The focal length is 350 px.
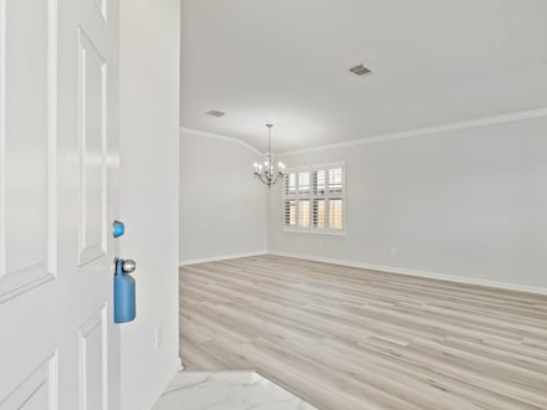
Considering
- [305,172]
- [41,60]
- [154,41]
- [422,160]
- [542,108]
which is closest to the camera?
[41,60]

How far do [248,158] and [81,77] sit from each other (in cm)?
702

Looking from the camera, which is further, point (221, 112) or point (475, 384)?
point (221, 112)

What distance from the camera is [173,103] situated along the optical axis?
92.8 inches

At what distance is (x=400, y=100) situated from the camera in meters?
4.52

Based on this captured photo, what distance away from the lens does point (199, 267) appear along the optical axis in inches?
252

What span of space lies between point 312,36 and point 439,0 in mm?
1093

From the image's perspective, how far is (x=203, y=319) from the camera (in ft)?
11.5

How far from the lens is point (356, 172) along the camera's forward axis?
21.1 feet

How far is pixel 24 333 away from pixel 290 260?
6.72 m

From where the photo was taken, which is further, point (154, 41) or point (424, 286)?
point (424, 286)

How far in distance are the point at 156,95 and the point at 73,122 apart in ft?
4.37

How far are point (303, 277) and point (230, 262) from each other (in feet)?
6.29

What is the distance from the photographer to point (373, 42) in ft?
10.4

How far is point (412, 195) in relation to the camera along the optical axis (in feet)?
18.2

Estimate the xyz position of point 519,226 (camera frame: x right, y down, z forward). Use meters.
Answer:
(3.27, 0.29, 4.35)

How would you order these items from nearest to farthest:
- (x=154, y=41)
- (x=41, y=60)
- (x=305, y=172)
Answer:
1. (x=41, y=60)
2. (x=154, y=41)
3. (x=305, y=172)

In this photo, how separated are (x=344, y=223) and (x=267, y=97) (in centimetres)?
297

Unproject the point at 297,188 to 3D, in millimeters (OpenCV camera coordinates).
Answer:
(569, -373, 7648)

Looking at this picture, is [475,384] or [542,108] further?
[542,108]

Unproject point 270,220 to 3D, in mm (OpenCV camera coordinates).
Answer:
(-38, 367, 8228)

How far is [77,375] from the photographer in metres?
0.86

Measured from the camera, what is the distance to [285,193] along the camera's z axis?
312 inches
